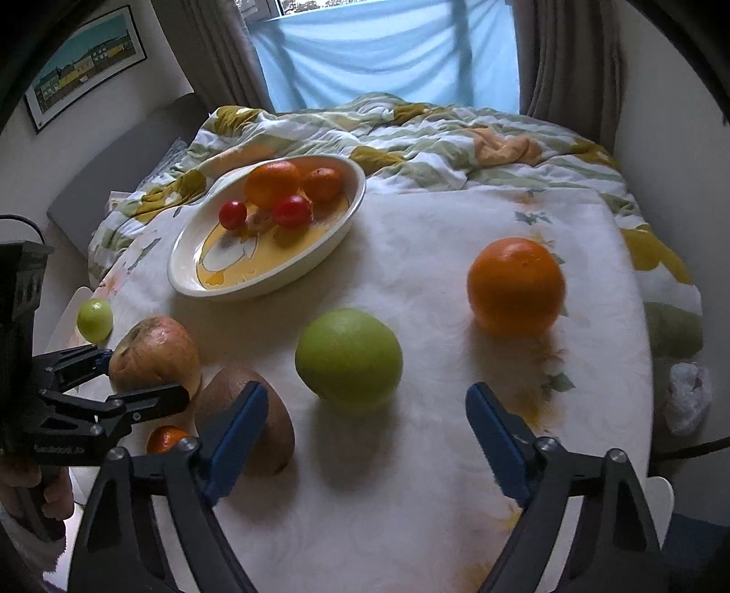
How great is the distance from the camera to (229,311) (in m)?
0.207

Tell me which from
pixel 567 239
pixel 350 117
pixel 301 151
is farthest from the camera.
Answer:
pixel 350 117

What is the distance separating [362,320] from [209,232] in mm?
241

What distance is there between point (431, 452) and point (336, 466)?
49mm

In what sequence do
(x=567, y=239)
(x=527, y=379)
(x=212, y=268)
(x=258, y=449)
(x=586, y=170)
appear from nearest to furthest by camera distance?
(x=258, y=449) → (x=527, y=379) → (x=567, y=239) → (x=212, y=268) → (x=586, y=170)

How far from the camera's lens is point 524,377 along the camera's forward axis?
0.137m

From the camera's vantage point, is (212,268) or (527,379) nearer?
(527,379)

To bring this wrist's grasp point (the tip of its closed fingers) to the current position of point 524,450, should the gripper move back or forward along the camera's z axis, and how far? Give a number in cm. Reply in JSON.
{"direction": "back", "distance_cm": 6.5}

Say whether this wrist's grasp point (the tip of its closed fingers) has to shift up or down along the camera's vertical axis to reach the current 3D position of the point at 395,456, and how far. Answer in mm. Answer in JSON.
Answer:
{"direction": "down", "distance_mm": 37}

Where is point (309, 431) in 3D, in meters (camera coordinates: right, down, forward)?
(-0.031, 0.067, 0.144)

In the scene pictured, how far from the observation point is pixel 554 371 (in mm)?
134

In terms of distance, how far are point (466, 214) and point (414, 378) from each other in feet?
0.495

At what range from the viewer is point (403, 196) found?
0.268m

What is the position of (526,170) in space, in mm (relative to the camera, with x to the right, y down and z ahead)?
(407, -357, 560)

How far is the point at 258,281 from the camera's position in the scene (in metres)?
0.168

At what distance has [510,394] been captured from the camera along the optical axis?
13.4 centimetres

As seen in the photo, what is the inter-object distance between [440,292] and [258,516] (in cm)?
17.9

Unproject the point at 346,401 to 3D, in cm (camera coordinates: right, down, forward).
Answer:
(-0.9, 3.9, 11.9)

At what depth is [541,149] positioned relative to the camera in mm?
564

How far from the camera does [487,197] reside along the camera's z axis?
0.781 feet

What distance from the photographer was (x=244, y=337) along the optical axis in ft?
0.622

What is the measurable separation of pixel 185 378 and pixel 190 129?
1.711 metres

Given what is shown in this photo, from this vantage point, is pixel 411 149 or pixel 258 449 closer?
pixel 258 449

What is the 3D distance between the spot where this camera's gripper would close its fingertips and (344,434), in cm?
3.4

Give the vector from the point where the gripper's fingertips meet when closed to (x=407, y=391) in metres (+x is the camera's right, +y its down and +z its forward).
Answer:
(0.022, 0.007, 0.019)

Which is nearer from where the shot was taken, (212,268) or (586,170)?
(212,268)

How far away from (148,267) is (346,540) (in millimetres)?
378
